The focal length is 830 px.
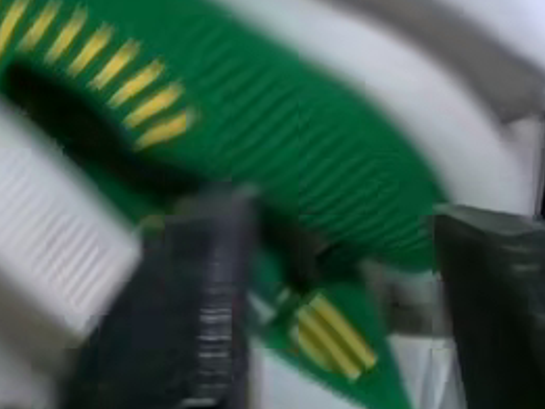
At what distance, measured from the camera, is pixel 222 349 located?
0.222 feet

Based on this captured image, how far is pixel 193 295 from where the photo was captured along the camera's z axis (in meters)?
0.075

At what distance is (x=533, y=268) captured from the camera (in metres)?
0.081

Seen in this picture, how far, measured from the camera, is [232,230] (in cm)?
8.6

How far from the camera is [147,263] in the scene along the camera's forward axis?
81 millimetres
